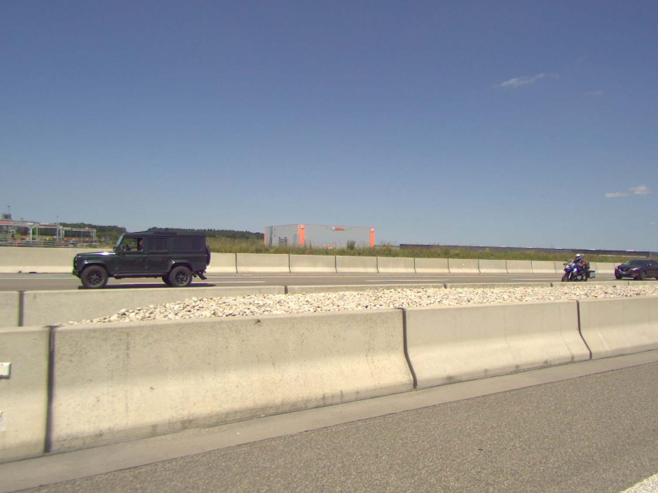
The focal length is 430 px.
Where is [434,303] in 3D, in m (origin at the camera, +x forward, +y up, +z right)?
(6.02, -0.77, 1.47)

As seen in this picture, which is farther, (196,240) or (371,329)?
(196,240)

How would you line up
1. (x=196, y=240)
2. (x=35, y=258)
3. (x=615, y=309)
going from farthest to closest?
(x=35, y=258) > (x=196, y=240) > (x=615, y=309)

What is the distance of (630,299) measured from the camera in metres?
7.76

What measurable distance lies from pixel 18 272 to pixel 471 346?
2117 centimetres

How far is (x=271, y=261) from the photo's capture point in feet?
86.3

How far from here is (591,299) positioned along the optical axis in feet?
23.2

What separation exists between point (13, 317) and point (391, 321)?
444 cm

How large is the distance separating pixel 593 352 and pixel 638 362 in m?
0.60

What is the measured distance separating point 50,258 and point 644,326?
22626 mm

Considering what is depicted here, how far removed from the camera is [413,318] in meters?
5.06

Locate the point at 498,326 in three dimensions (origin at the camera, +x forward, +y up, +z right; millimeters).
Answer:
(5856, -1042, 2285)

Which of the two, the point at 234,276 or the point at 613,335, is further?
the point at 234,276

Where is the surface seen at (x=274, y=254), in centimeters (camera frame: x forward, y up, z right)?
(2640, -46, -338)

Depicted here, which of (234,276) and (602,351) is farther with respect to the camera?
(234,276)

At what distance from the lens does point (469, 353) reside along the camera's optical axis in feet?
17.7

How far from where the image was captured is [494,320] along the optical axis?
5.80 metres

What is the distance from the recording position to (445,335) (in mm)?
5320

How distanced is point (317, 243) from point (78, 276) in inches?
685

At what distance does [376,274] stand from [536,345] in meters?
19.5

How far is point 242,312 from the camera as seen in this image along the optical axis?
4839 mm

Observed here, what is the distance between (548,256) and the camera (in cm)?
4690

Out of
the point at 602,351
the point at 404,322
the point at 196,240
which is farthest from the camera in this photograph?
the point at 196,240
